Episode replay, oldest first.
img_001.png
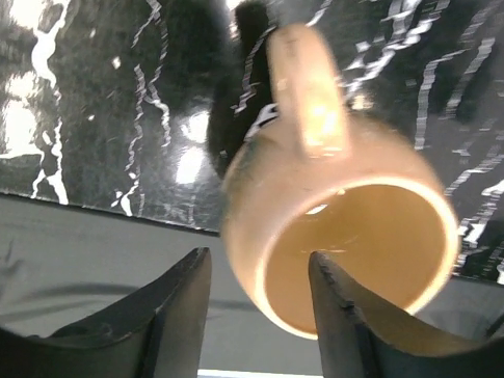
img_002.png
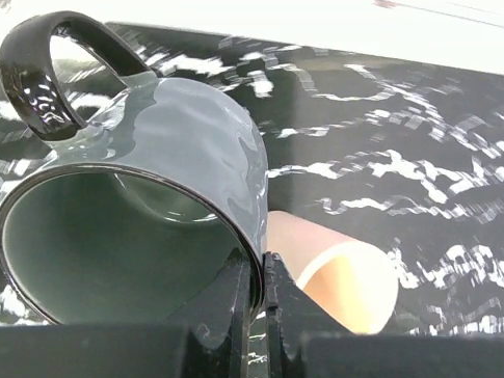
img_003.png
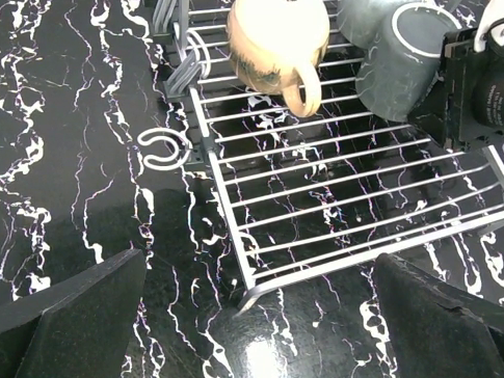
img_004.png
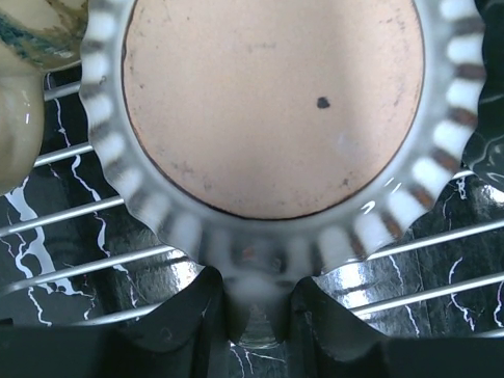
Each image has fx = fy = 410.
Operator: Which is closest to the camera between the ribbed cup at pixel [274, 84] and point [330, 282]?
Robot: ribbed cup at pixel [274, 84]
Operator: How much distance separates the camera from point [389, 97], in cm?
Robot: 8.0
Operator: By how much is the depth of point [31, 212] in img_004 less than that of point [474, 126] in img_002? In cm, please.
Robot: 24.7
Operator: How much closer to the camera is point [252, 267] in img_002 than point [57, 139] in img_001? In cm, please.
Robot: 7.7
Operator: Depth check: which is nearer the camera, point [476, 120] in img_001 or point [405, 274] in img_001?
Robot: point [405, 274] in img_001
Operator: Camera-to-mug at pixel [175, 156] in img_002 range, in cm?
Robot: 12.3
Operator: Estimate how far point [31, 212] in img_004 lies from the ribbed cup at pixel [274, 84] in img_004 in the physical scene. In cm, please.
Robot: 18.2
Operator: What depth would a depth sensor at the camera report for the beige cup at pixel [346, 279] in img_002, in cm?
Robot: 30.9
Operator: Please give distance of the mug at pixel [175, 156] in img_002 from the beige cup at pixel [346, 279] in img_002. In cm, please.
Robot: 22.4
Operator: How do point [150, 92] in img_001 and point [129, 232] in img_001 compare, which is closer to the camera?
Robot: point [150, 92] in img_001
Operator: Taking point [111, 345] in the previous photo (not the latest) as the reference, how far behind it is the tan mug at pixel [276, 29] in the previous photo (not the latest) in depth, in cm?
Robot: 25.3
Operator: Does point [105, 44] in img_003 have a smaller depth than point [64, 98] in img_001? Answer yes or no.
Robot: No.
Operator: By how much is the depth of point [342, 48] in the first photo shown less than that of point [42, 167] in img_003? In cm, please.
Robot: 20.8
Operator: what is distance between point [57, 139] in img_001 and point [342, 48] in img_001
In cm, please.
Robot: 14.9
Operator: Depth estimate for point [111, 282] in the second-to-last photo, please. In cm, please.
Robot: 11.7
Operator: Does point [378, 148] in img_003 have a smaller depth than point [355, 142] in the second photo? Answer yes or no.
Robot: No.
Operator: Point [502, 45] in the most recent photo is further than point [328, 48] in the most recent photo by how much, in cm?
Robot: 3.4
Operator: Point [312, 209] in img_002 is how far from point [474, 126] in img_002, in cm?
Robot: 22.4
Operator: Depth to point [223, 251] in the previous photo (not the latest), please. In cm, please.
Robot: 40.7
